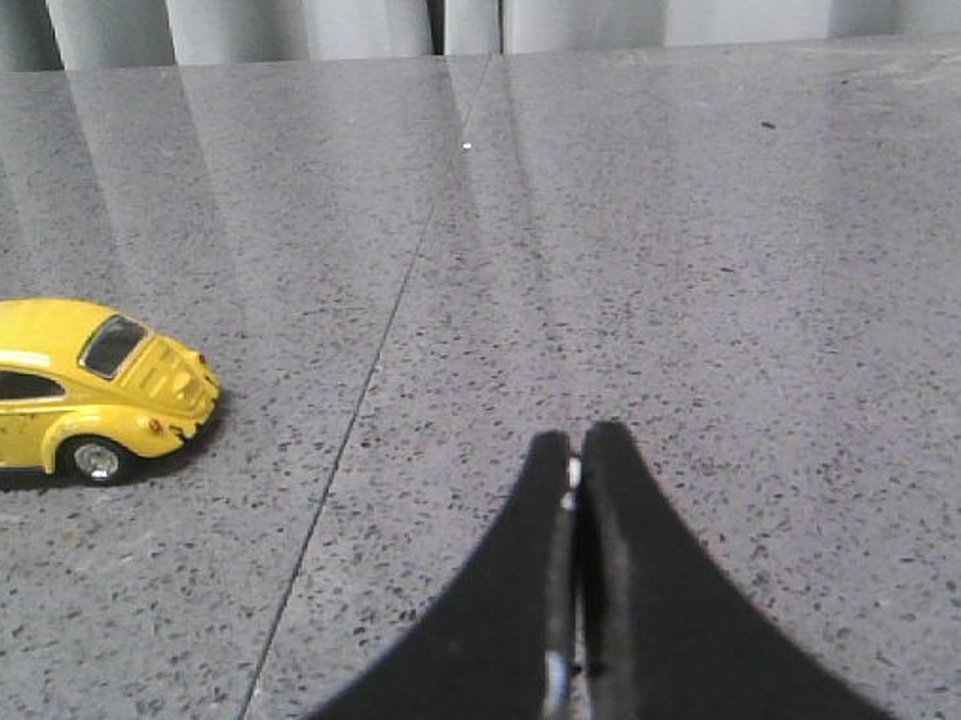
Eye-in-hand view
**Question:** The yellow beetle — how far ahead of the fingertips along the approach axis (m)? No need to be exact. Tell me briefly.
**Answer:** 0.12 meters more.

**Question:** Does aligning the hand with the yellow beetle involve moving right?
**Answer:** no

